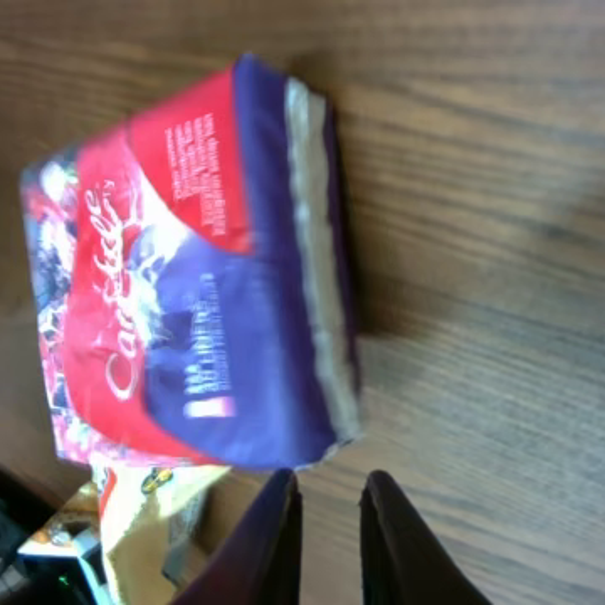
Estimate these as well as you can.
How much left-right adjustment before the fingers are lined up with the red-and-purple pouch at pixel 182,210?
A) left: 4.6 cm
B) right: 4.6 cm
A)
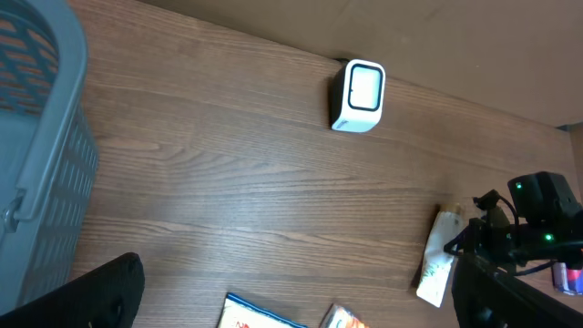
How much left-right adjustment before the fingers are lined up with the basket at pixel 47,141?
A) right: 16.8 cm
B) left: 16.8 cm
B)
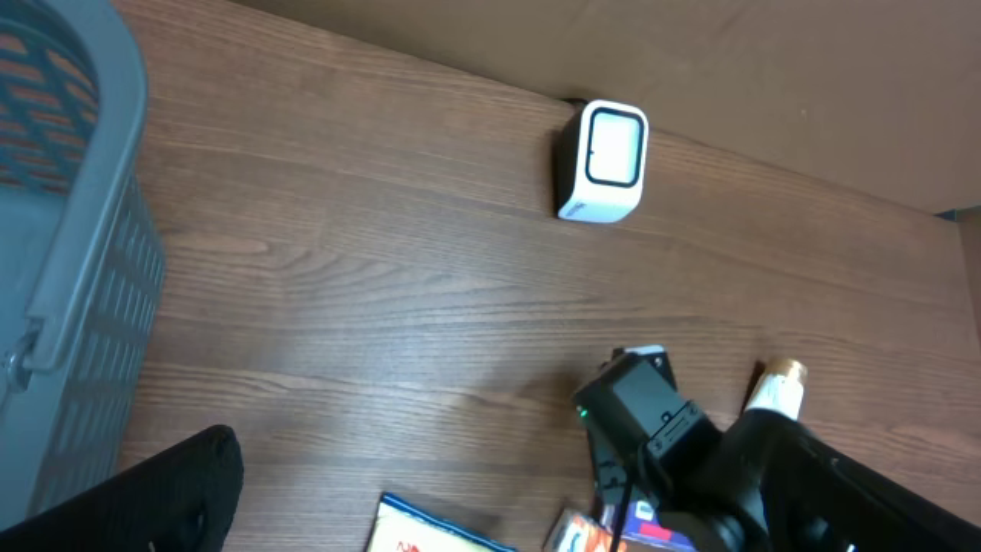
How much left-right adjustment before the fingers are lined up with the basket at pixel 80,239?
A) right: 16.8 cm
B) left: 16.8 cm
B)
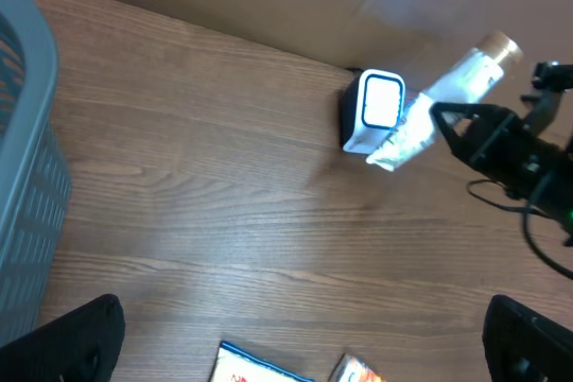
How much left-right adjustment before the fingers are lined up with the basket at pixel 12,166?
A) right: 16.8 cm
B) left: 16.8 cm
B)
